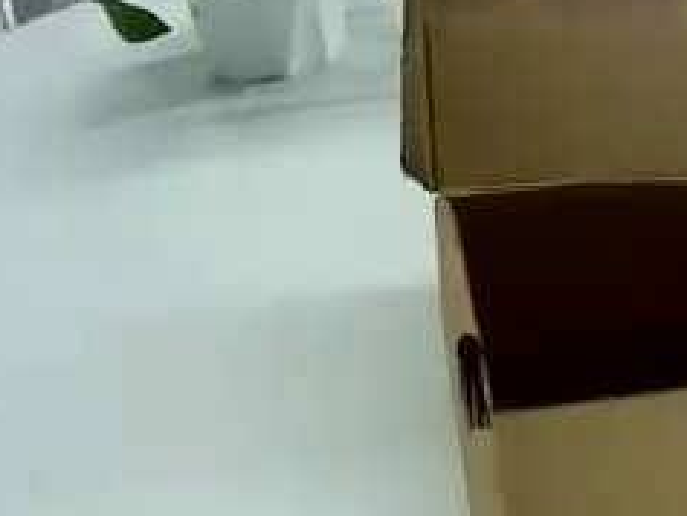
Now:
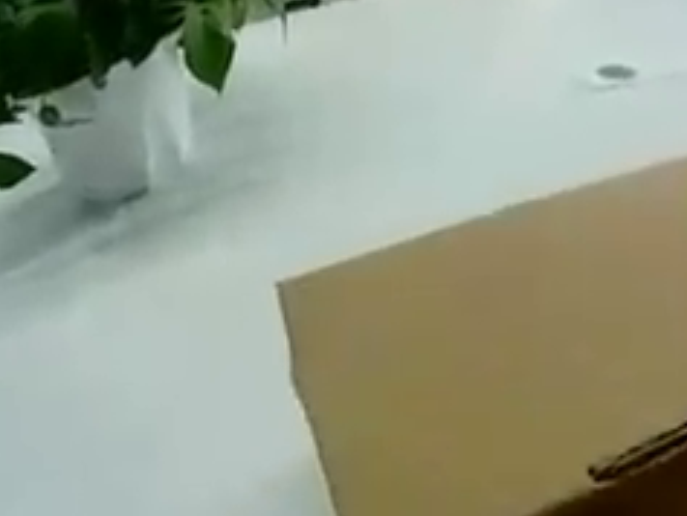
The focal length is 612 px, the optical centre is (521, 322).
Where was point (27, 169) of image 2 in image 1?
[162, 28]
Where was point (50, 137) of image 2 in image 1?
[194, 1]
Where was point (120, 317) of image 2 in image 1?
[227, 197]
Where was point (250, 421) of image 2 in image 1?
[344, 340]
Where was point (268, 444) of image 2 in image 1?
[357, 370]
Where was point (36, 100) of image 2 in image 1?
out of view
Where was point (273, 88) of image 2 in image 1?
hidden
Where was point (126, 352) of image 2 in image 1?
[225, 234]
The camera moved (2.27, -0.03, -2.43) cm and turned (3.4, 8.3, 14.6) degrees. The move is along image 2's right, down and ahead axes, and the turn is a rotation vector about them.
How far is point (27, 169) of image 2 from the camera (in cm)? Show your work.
Match in image 1: (162, 28)
Lens distortion: too large to triangulate
Estimated depth ~ 42.3 cm
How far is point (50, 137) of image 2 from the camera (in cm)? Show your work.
Match in image 1: (194, 1)
Lens distortion: too large to triangulate
Estimated depth ~ 39.2 cm
